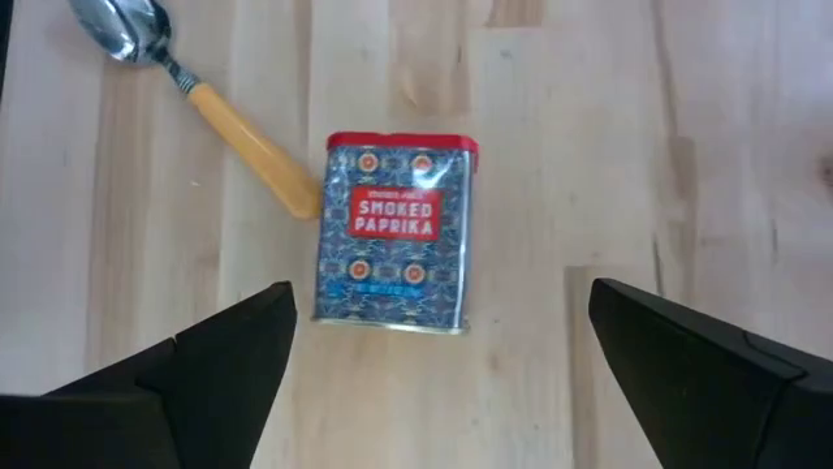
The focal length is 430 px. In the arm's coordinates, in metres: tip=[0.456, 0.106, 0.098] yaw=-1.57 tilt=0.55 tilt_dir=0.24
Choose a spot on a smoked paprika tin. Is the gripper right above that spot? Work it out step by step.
Smoked paprika tin: pixel (396, 233)
Spot straight below the gripper: (462, 303)
Offset right in the image ≈ -0.026 m
Offset up in the image ≈ 0.028 m
Image right, in the arm's axes = (cos(yaw), sin(yaw)) = (cos(-1.57), sin(-1.57)) = (0.001, -1.000)
Image up, in the arm's axes = (-sin(yaw), cos(yaw)) = (1.000, 0.001)
Move = offset right · image right + offset up · image up = -0.026 · (0.001, -1.000) + 0.028 · (1.000, 0.001) = (0.028, 0.026) m
New position = tip + move = (0.456, 0.106) + (0.028, 0.026) = (0.484, 0.132) m
Distance to move = √(0.028² + 0.026²) = 0.038 m
Lined up (within 0.02 m)? 0.038 ≥ 0.02, so no
